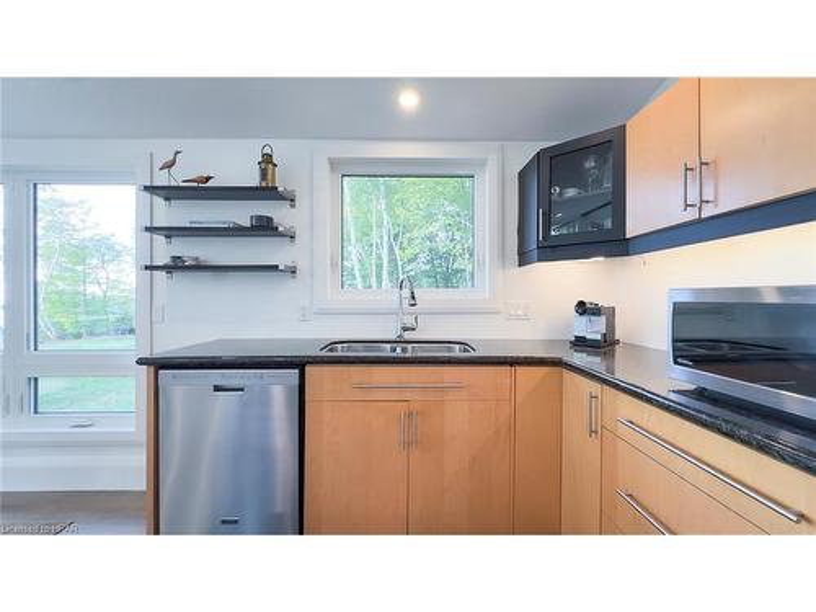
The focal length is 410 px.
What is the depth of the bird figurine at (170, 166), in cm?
239.7
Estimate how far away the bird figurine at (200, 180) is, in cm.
233.1
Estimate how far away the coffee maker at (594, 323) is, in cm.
217.4
